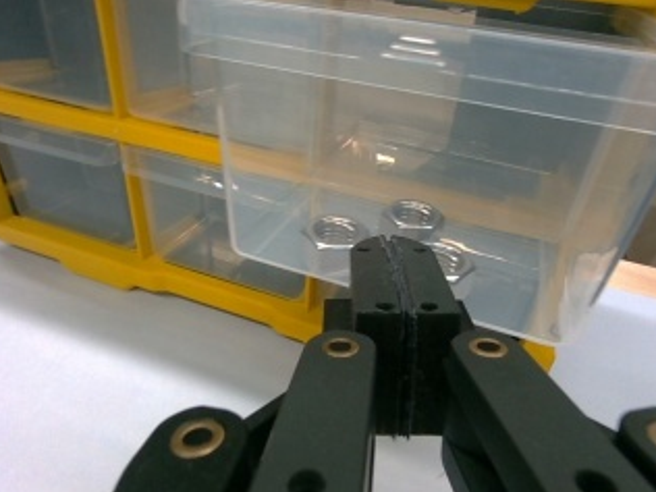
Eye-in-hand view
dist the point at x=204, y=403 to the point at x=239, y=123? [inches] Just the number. 6.6
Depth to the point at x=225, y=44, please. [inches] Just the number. 4.4
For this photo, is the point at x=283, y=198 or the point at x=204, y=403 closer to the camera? point at x=283, y=198
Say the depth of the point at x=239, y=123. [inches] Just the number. 5.2
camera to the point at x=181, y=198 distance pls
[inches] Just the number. 11.0
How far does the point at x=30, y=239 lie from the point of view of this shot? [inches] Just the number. 12.9
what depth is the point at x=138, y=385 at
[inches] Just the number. 9.9
